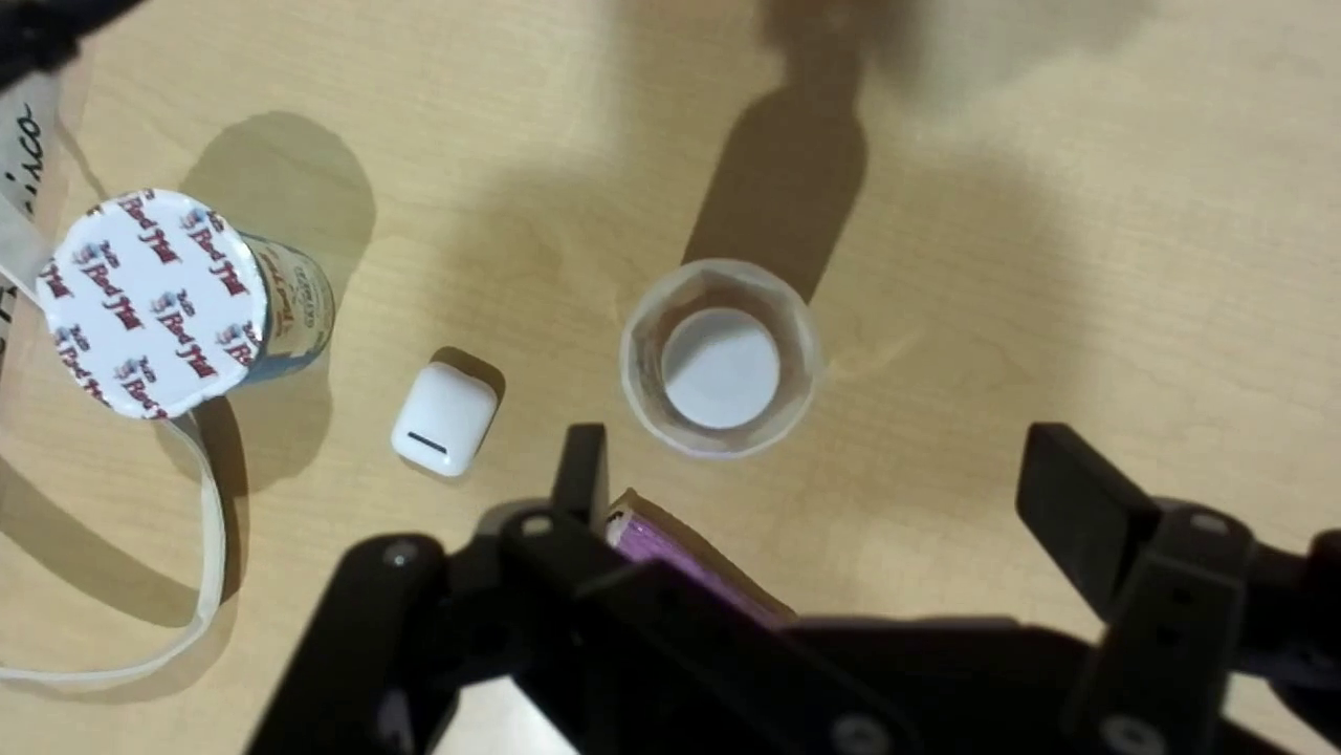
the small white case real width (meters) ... 0.04
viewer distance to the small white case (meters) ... 0.39
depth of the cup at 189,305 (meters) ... 0.33
